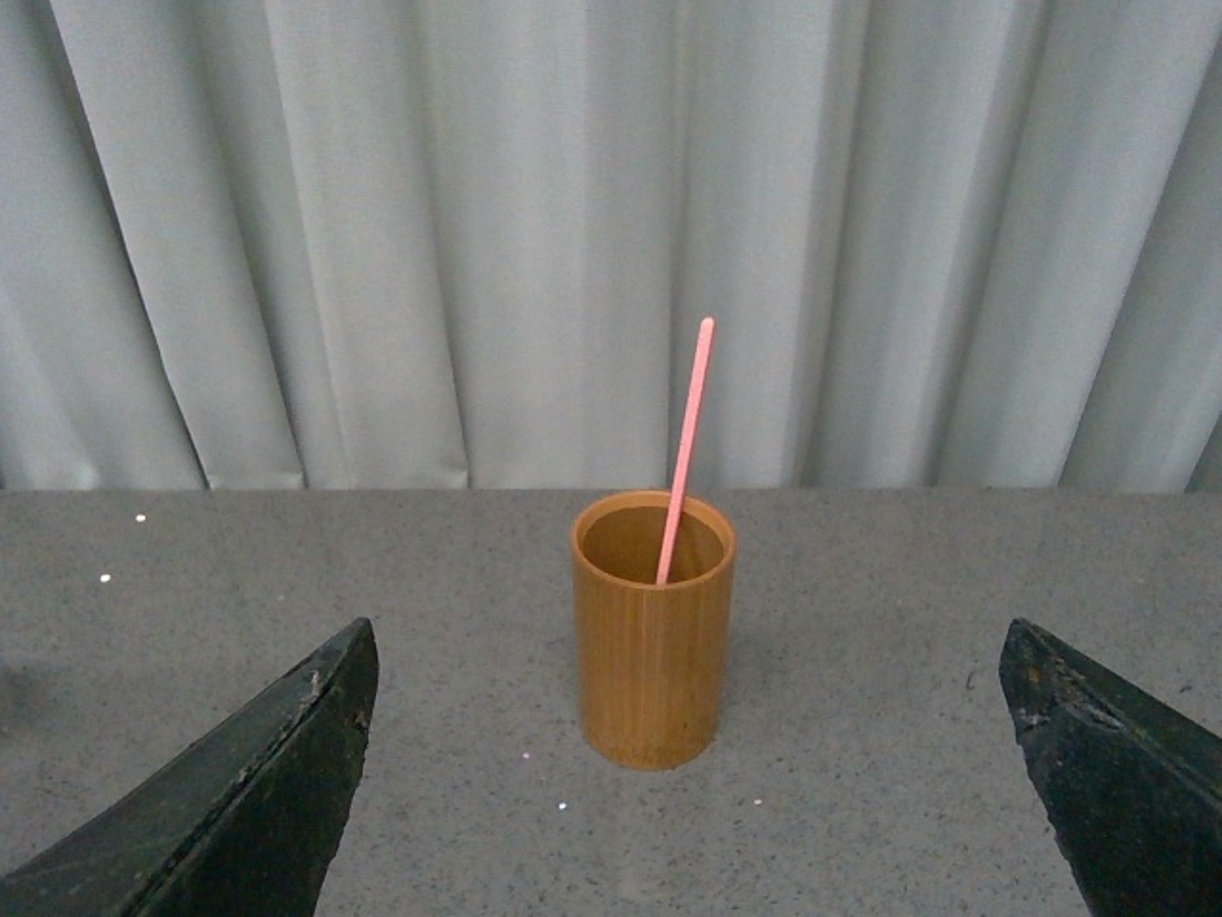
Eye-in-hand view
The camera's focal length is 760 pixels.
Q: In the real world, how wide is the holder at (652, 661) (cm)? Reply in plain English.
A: The holder at (652, 661): about 7.5 centimetres.
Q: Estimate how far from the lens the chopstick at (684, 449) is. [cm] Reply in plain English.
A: 39.9 centimetres.
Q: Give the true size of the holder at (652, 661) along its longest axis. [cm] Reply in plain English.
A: Around 14.9 centimetres long.
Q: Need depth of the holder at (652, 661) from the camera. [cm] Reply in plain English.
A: Roughly 36.8 centimetres.
